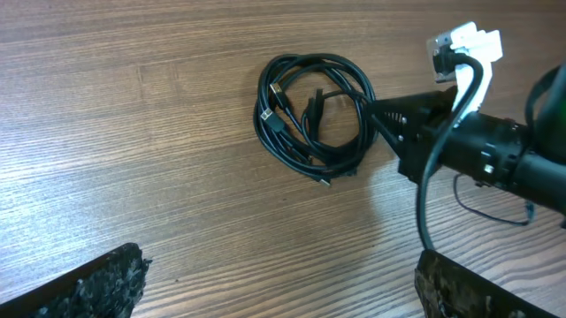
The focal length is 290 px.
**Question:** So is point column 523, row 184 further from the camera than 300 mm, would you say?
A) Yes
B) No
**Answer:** B

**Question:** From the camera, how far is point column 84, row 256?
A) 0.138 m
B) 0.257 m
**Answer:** B

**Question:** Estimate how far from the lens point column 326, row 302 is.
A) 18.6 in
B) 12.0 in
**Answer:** B

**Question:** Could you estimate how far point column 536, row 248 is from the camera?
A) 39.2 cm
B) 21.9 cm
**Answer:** A

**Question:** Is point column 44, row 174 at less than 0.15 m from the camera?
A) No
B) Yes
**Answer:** A

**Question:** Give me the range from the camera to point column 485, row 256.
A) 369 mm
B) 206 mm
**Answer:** A

